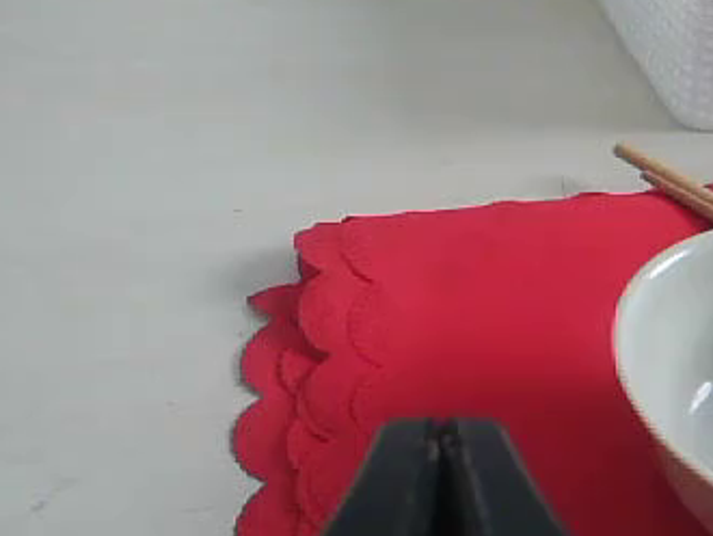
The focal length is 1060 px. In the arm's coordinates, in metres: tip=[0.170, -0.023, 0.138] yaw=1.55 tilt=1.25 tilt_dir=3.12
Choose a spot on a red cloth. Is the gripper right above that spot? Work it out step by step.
Red cloth: at (463, 310)
Where the gripper would land: below the image
Gap right in the image ≈ 0.006 m
Gap up in the image ≈ 0.208 m
Image right, in the arm's axes = (cos(yaw), sin(yaw)) = (cos(1.55), sin(1.55)) = (0.021, 1.000)
Image up, in the arm's axes = (-sin(yaw), cos(yaw)) = (-1.000, 0.021)
Move = gap right × image right + gap up × image up = 0.006 × (0.021, 1.000) + 0.208 × (-1.000, 0.021) = (-0.208, 0.010) m
Goal = tip + move = (0.170, -0.023) + (-0.208, 0.010) = (-0.038, -0.013) m
Length of the move = √((-0.208)² + 0.010²) = 0.208 m
Lined up (within 0.02 m)? 0.208 ≥ 0.02, so no
